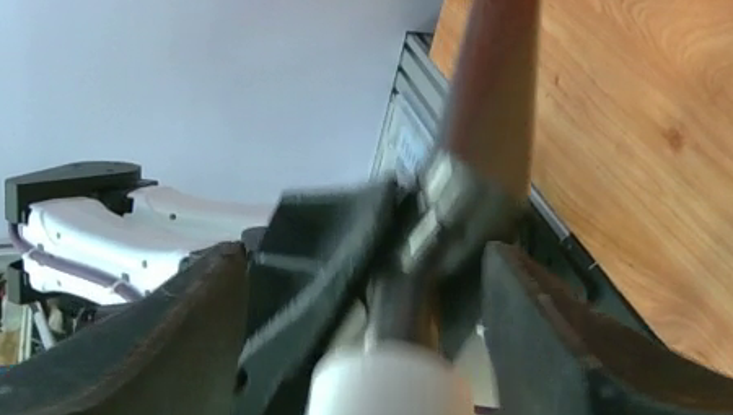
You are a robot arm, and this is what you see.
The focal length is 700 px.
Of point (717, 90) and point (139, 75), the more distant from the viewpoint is point (139, 75).
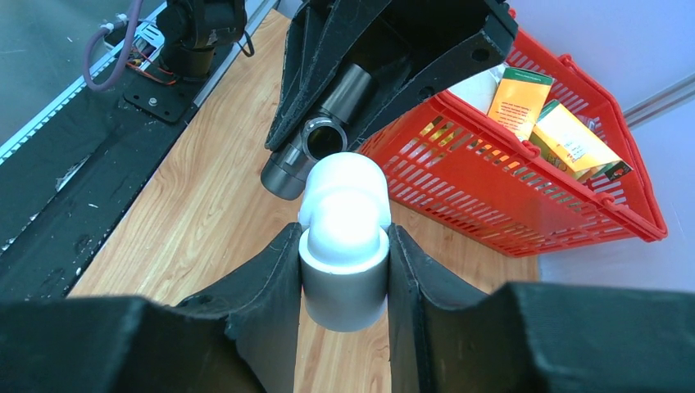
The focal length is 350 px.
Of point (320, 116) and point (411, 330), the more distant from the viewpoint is point (320, 116).
